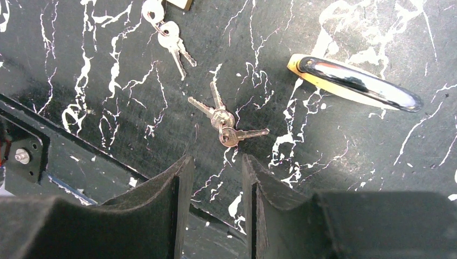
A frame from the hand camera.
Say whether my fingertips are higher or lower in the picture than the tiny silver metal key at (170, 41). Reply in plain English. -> The fingertips are lower in the picture.
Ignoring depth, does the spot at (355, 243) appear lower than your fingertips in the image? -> Yes.
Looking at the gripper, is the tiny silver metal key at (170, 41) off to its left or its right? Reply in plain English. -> Relative to my fingers, the tiny silver metal key at (170, 41) is on my left.
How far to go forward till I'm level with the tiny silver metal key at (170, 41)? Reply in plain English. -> The forward distance from the fingertips along the gripper's pointing direction to the tiny silver metal key at (170, 41) is 105 mm.
